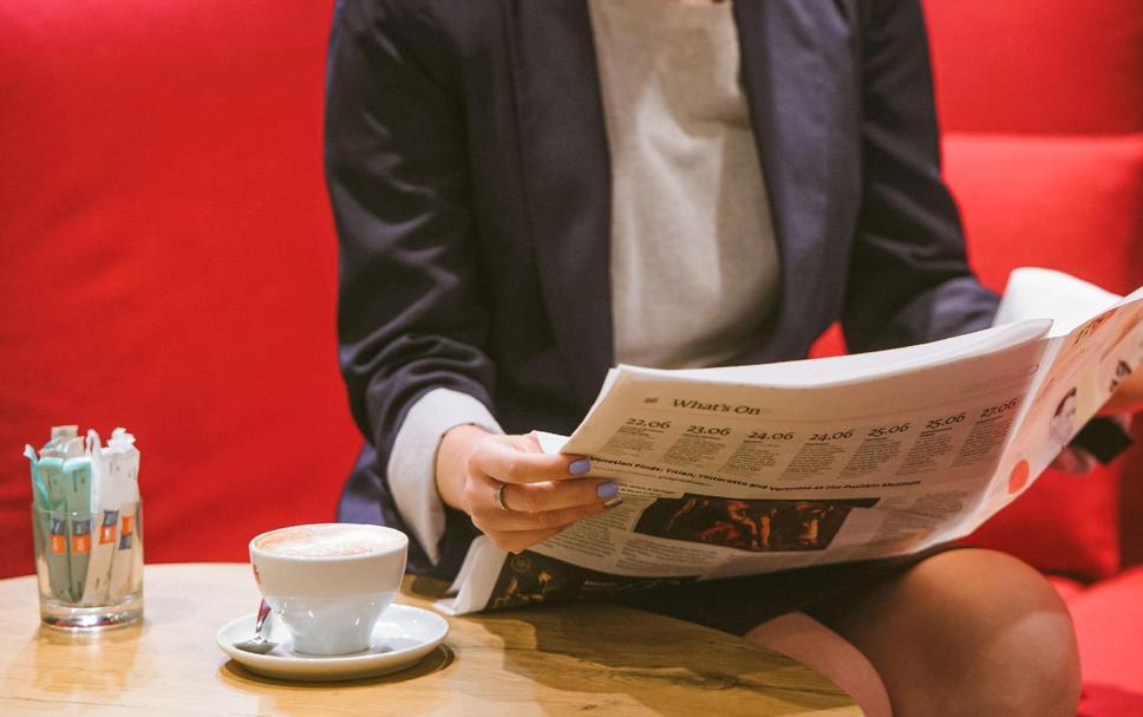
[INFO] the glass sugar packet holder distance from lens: 4.1 feet
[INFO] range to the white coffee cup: 3.8 feet
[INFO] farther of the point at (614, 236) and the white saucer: the point at (614, 236)
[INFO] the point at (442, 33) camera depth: 5.0 feet
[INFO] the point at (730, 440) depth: 3.7 feet
